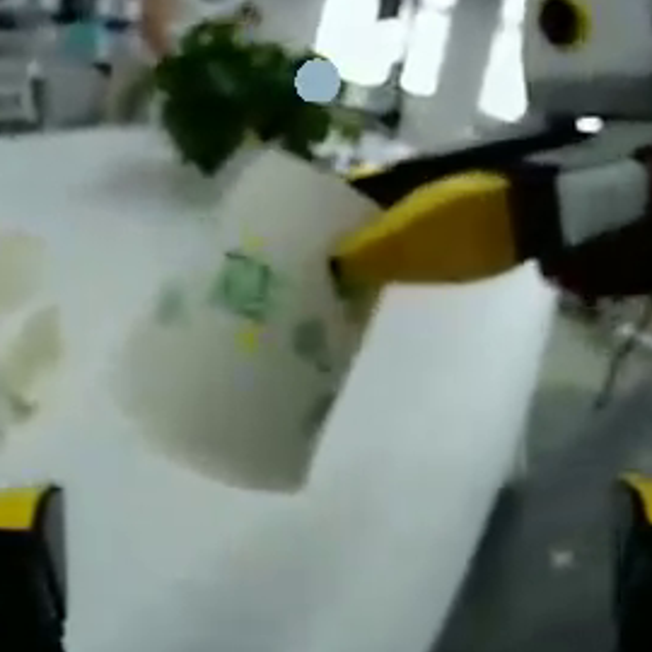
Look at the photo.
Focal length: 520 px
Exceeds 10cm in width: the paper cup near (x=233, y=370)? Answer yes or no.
No.
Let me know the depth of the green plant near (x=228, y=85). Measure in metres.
0.734m.
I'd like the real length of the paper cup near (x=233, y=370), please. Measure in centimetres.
8.5cm.
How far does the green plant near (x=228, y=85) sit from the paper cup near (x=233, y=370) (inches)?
27.2in.
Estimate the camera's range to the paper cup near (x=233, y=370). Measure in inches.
5.0in.
